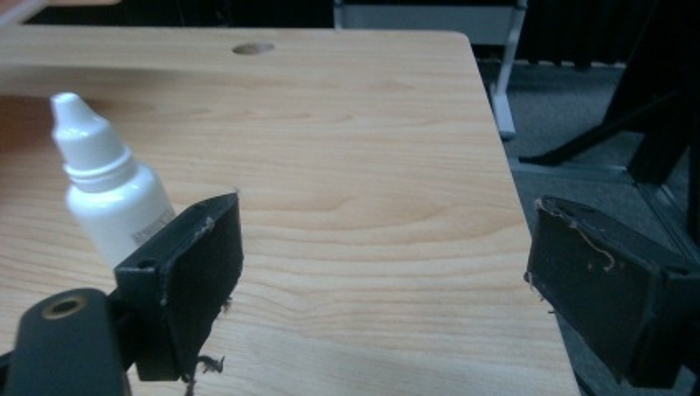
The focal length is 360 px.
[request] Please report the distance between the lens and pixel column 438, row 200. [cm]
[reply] 20.0
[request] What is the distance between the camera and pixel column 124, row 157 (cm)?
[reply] 12.1
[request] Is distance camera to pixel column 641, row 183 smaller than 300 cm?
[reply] Yes
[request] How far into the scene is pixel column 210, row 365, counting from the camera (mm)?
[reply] 130
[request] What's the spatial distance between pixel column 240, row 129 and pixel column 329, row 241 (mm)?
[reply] 137
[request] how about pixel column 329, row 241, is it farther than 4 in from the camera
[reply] Yes
